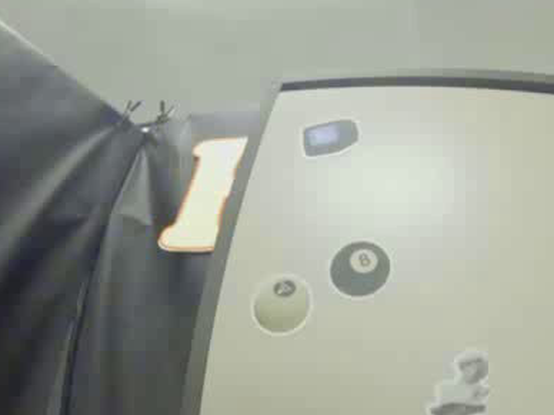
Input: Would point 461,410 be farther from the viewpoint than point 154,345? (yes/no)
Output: no
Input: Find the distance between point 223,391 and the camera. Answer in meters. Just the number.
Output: 0.303
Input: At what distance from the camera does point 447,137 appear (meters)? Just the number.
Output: 0.368
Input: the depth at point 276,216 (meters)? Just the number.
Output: 0.374
